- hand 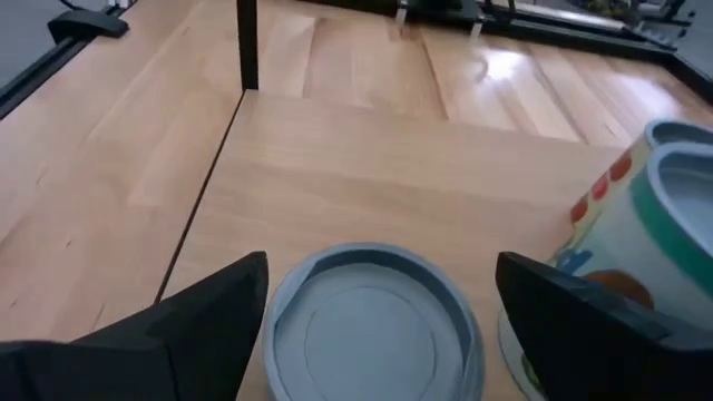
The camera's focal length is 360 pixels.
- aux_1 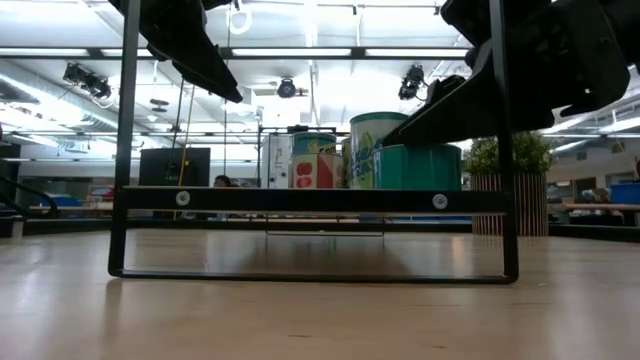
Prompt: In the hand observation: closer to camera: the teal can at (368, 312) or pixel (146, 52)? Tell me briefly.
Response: The teal can at (368, 312) is nearer.

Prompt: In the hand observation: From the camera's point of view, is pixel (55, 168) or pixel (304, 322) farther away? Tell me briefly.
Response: My answer is pixel (55, 168).

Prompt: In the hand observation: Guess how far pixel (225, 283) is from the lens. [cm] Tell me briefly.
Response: I'd say 8.1 cm.

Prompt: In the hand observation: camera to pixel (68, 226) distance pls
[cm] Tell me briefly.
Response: 19.0 cm or so.

